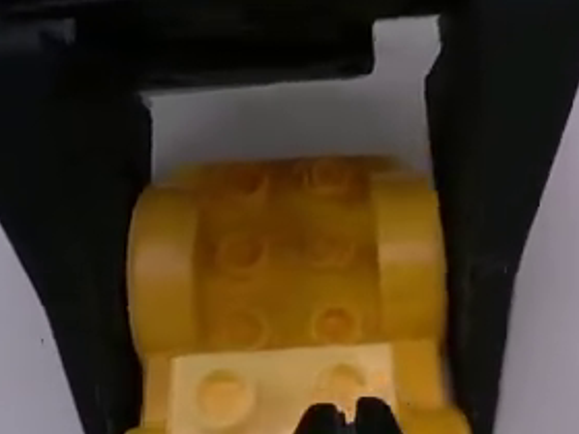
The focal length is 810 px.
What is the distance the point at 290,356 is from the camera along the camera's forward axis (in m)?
0.138

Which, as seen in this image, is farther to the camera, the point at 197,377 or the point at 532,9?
the point at 197,377

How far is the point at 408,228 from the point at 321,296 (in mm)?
19

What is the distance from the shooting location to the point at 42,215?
0.417ft

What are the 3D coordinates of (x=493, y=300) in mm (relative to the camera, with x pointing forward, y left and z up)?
(132, -33, -14)

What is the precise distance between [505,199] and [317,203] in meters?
0.036

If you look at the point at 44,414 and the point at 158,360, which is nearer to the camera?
the point at 158,360

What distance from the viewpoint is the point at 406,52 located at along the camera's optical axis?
21.2 centimetres

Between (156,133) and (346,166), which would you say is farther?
(156,133)

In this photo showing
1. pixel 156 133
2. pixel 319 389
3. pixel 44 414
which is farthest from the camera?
pixel 156 133

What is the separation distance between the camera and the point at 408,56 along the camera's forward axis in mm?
211

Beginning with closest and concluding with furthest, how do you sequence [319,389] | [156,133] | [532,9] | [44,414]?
[532,9], [319,389], [44,414], [156,133]

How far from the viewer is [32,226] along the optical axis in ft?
0.419

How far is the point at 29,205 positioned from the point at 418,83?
11.2 centimetres

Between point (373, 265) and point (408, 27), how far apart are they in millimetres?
96

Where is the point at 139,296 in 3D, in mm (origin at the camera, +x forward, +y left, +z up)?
(139, 25, -13)

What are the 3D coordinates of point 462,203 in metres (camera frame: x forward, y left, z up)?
(0.130, -0.028, 0.002)

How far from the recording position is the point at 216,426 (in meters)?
0.131

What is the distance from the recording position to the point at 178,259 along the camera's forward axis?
0.454 ft

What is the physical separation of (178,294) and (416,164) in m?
0.076

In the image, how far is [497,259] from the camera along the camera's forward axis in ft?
0.425

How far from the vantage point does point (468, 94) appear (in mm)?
123
